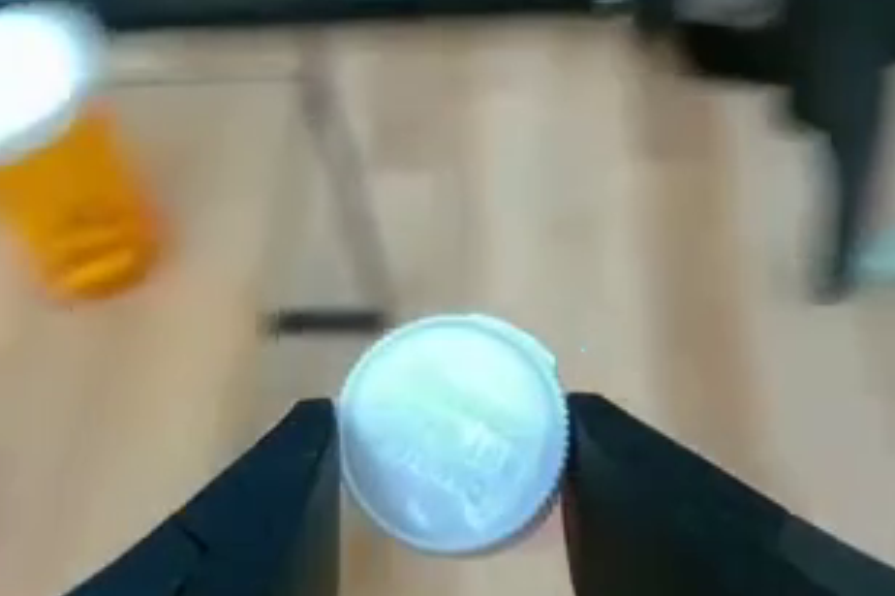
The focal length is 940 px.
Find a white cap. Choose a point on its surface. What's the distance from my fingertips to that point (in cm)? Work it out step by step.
Where the fingertips would meet: pixel (445, 444), depth ~ 11.0 cm
White cap: pixel (454, 402), depth ~ 9.8 cm
Forward = object depth - fingertip depth = 9.8 - 11.0 = -1.2 cm
Right of the fingertips ~ 0.0 cm
Down from the fingertips ~ -0.6 cm
Straight-line distance = sqrt(forward**2 + right**2 + down**2) = sqrt((-1.2)**2 + 0.0**2 + (-0.6)**2) = 1.3 cm
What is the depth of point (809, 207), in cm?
40.7
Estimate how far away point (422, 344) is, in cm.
10.0
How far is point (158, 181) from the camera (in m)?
0.275
